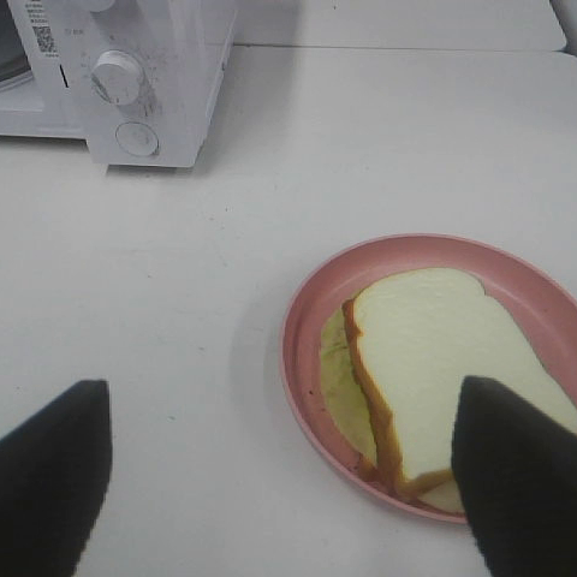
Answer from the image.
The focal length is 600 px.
How far from the camera would you say the button at 136,138 is (metres)? Leave out the unit. -> 0.513
The button at 136,138 — how wide is it in reality (metres)? Leave out the unit. -> 0.035
Measure the button at 136,138 to the round pink plate at 561,333, straight line. Measure in metres. Leave out the unit. -> 0.365
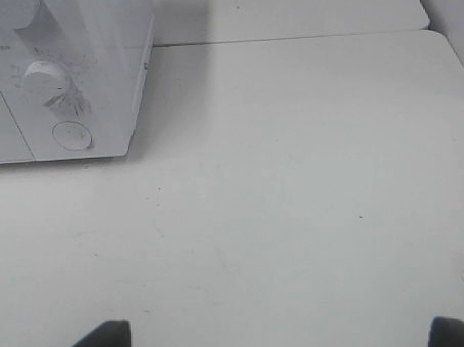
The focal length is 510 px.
How far from the camera would you say the button at 72,135 is (metres)? Leave out the unit. -> 0.499
